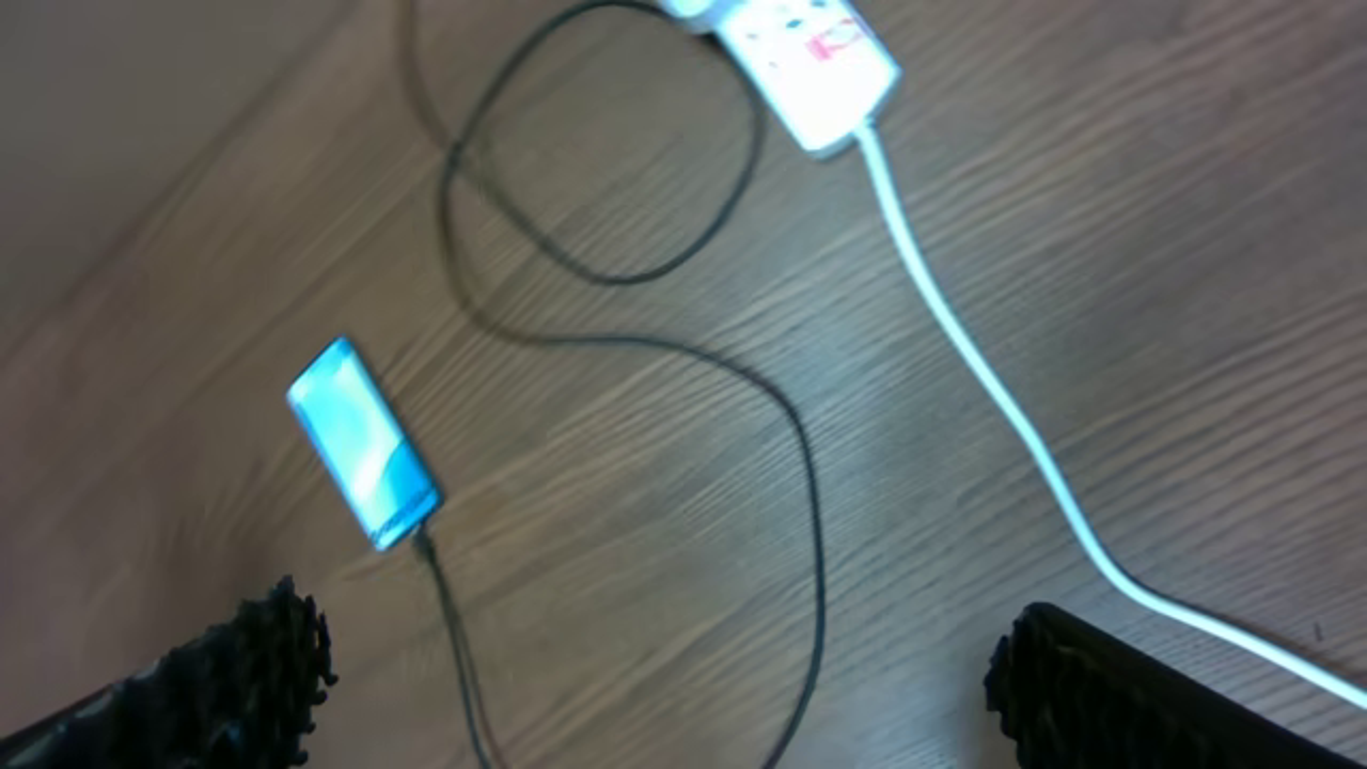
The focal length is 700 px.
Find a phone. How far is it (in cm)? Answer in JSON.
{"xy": [368, 451], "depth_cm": 53.2}
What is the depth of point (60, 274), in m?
0.64
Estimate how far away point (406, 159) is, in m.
0.53
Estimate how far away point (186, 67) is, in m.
0.52
